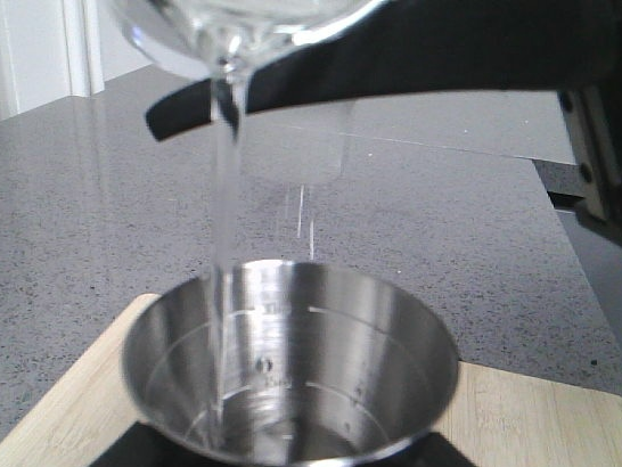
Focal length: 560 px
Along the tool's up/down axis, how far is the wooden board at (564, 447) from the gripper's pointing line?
down by 10.5 centimetres

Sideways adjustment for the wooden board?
right by 13.2 centimetres

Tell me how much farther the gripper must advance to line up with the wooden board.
~11.4 centimetres

